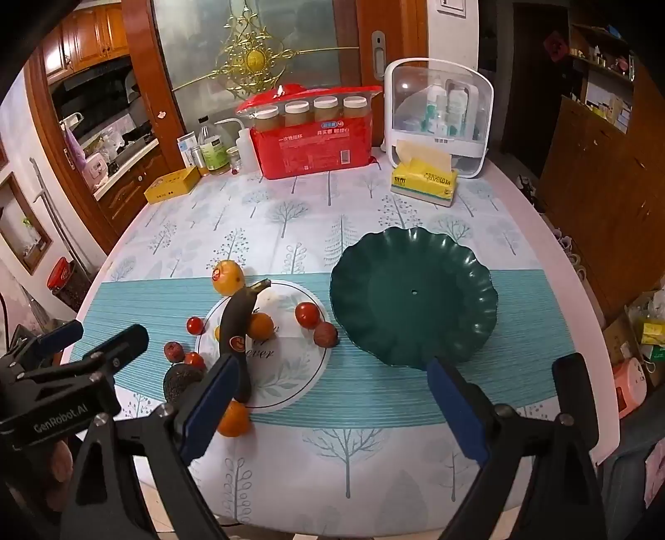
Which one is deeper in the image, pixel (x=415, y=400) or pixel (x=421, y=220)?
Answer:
Pixel (x=421, y=220), it's more distant.
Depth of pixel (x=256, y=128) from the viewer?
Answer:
Estimated at 0.477 m.
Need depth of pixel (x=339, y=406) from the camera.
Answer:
0.273 m from the camera.
